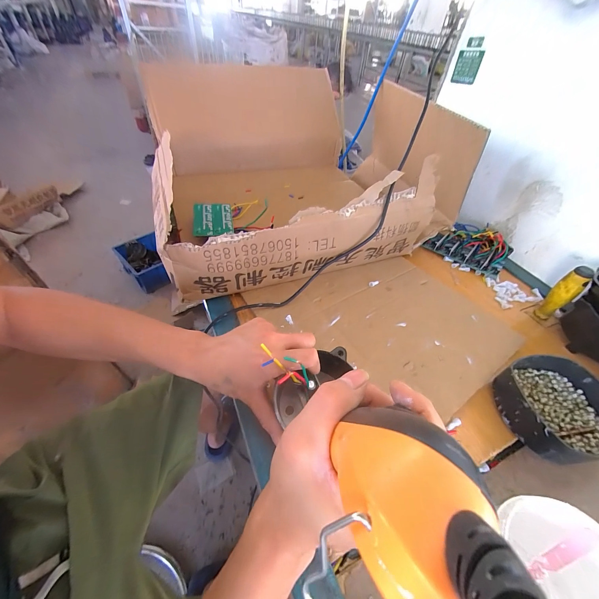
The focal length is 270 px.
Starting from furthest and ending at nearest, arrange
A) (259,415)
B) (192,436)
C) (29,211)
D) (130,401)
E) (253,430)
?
1. (29,211)
2. (192,436)
3. (130,401)
4. (253,430)
5. (259,415)

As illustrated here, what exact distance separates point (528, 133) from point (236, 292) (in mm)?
628

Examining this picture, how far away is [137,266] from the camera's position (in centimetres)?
143.8

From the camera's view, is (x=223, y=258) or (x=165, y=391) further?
(x=165, y=391)

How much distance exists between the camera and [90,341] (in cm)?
29.4

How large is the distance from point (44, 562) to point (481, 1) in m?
1.168

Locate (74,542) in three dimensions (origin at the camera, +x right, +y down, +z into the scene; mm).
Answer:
(-290, 314, 343)

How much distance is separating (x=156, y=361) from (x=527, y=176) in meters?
0.734

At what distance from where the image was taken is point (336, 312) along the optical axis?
443 mm

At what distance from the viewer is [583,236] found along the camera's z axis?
0.494 meters

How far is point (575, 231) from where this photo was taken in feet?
1.638

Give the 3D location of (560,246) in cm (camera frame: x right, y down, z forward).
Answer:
(51.5, -10.4, 52.5)

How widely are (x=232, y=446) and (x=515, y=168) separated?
1130mm

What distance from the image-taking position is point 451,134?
0.445 m

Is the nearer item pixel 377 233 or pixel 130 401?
pixel 377 233

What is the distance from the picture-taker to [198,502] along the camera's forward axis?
2.779 ft

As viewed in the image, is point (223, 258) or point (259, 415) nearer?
point (259, 415)

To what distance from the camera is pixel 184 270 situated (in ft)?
1.274

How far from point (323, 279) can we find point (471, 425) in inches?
12.09

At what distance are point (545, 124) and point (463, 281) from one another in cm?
31.1

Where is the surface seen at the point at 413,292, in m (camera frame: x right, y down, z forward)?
(0.212, -0.012, 0.493)

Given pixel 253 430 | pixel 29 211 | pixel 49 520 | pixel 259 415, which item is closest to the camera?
pixel 259 415

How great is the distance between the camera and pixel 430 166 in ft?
1.415
